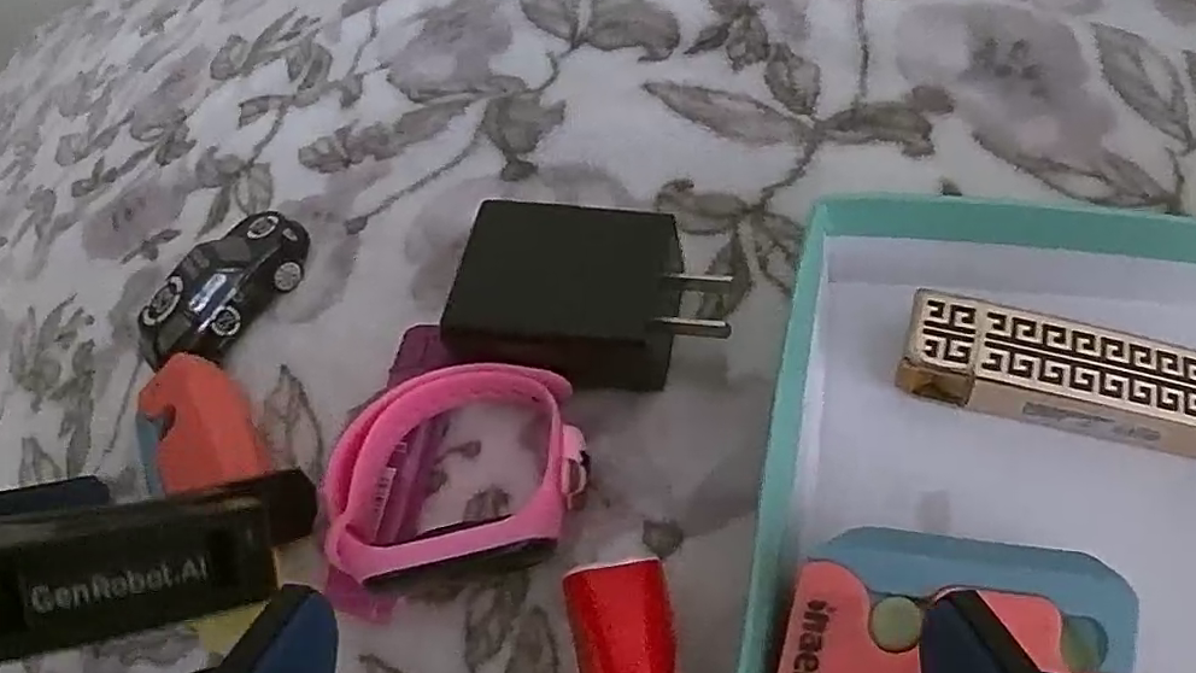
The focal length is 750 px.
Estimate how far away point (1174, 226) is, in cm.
13.5
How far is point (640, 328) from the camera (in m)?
0.165
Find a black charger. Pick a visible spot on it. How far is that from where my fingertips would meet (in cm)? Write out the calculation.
Where the fingertips would meet: pixel (628, 584), depth ≈ 12.9 cm
Black charger: pixel (564, 287), depth ≈ 17.2 cm
Forward = object depth - fingertip depth = 17.2 - 12.9 = 4.3 cm
Right of the fingertips ≈ -1.4 cm
Down from the fingertips ≈ -5.8 cm
Straight-line distance = √(forward² + right² + down²) = √(4.3² + (-1.4)² + (-5.8)²) = 7.4 cm
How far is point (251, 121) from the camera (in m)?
0.292
